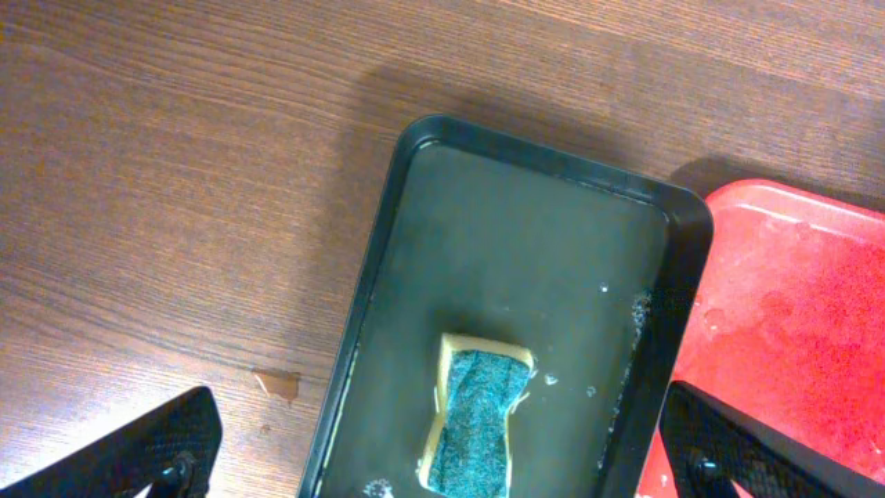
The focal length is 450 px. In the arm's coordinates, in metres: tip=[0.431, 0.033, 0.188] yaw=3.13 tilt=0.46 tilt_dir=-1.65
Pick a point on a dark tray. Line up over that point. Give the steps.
Dark tray: pixel (539, 248)
Where the gripper would land: (432, 302)
Gap right in the picture ~ 0.069 m
Gap up in the picture ~ 0.035 m
Picture right, in the arm's axes = (cos(yaw), sin(yaw)) = (cos(3.13), sin(3.13)) = (-1.000, 0.012)
Picture up, in the arm's axes = (-sin(yaw), cos(yaw)) = (-0.012, -1.000)
Move = gap right * picture right + gap up * picture up = 0.069 * (-1.000, 0.012) + 0.035 * (-0.012, -1.000) = (-0.069, -0.034) m
Goal = tip + move = (0.431, 0.033) + (-0.069, -0.034) = (0.362, -0.001) m
Length of the move = sqrt((-0.069)**2 + (-0.034)**2) = 0.077 m
Lined up before the move (within 0.02 m)? 0.077 >= 0.02, so no
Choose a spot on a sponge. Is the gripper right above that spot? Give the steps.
Sponge: pixel (487, 367)
Where the gripper would land: (432, 302)
Gap right in the picture ~ 0.032 m
Gap up in the picture ~ -0.036 m
Picture right, in the arm's axes = (cos(yaw), sin(yaw)) = (cos(3.13), sin(3.13)) = (-1.000, 0.012)
Picture up, in the arm's axes = (-sin(yaw), cos(yaw)) = (-0.012, -1.000)
Move = gap right * picture right + gap up * picture up = 0.032 * (-1.000, 0.012) + (-0.036) * (-0.012, -1.000) = (-0.032, 0.036) m
Goal = tip + move = (0.431, 0.033) + (-0.032, 0.036) = (0.399, 0.069) m
Length of the move = sqrt((-0.032)**2 + 0.036**2) = 0.048 m
Lined up (within 0.02 m)? 0.048 >= 0.02, so no
